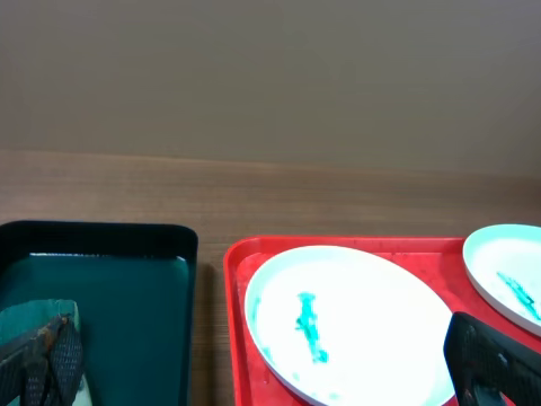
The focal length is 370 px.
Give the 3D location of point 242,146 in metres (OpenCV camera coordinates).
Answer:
(-0.046, -0.094, 0.604)

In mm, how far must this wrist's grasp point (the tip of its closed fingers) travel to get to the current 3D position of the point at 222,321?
232

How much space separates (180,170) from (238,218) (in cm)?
15.1

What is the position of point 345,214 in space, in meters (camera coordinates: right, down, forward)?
(0.102, 0.016, 0.501)

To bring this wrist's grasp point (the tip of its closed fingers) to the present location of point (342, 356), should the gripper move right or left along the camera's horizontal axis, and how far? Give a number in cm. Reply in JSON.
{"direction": "right", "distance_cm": 6.0}

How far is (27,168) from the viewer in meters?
0.505

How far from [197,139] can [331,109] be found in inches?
8.72

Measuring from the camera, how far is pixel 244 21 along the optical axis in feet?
1.674

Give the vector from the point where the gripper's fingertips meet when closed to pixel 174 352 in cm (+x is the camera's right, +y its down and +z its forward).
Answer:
(-7.2, 8.1, 18.4)

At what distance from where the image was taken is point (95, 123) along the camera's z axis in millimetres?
550

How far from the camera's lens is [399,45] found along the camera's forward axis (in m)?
0.558

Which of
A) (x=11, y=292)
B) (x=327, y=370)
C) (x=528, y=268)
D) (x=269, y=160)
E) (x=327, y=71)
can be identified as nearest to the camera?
(x=327, y=370)

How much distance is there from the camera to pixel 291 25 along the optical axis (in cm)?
52.2

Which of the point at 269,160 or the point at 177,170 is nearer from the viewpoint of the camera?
the point at 177,170

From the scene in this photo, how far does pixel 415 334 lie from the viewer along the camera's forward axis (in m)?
0.321

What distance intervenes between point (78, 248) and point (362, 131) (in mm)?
467

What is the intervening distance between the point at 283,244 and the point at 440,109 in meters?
0.404

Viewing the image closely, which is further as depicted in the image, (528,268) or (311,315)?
(528,268)

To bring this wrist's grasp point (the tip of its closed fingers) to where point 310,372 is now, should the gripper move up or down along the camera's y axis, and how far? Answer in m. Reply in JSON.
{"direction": "down", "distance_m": 0.094}

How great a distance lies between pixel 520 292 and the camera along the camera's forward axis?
382mm

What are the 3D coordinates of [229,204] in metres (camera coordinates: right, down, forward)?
(-0.055, 0.002, 0.487)

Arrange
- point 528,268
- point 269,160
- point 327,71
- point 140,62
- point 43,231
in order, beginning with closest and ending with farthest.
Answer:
point 43,231 → point 528,268 → point 140,62 → point 327,71 → point 269,160

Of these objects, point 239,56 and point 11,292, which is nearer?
point 11,292

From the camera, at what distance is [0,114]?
1.716 feet

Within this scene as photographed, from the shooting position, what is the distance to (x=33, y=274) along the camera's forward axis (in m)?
0.327

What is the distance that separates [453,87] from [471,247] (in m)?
0.311

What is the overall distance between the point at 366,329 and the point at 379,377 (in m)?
0.046
